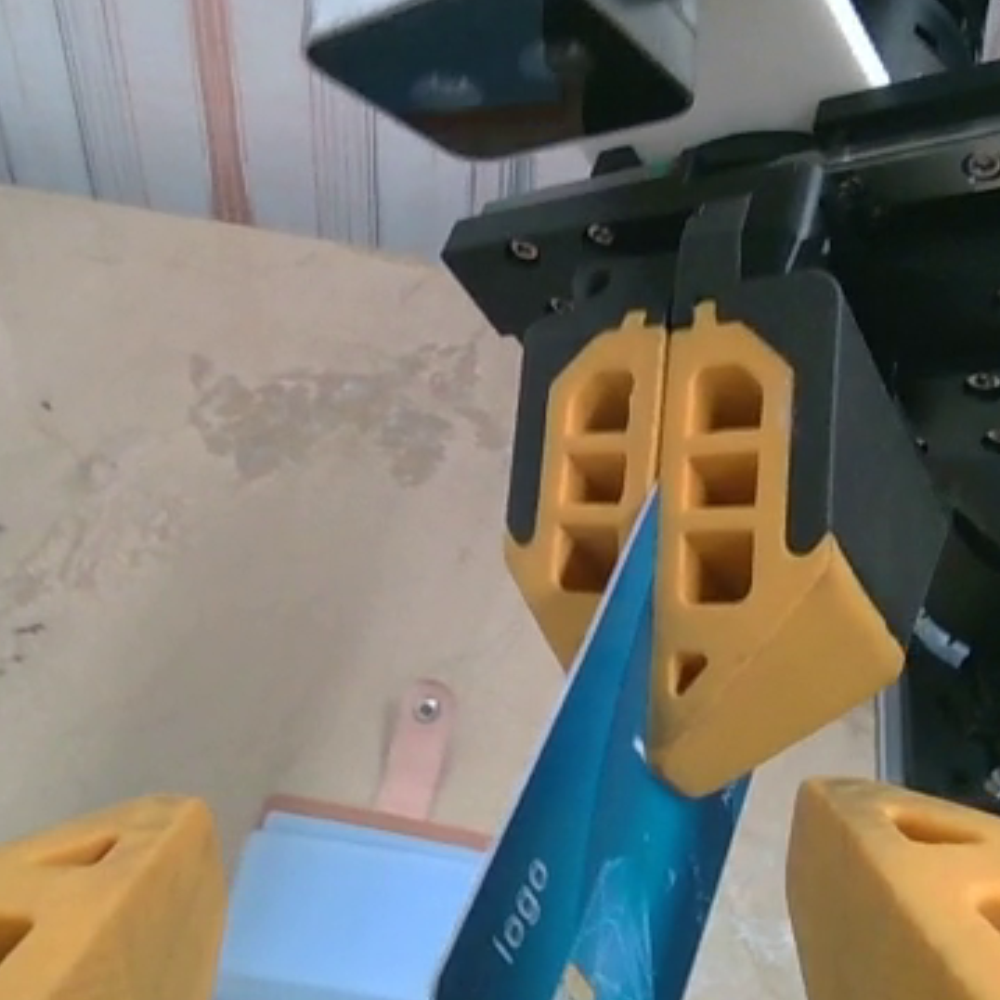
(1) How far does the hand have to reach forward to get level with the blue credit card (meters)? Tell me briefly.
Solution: 0.019 m or so.
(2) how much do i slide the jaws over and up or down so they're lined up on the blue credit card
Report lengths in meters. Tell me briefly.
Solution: About 0.008 m to the right and 0.045 m down.
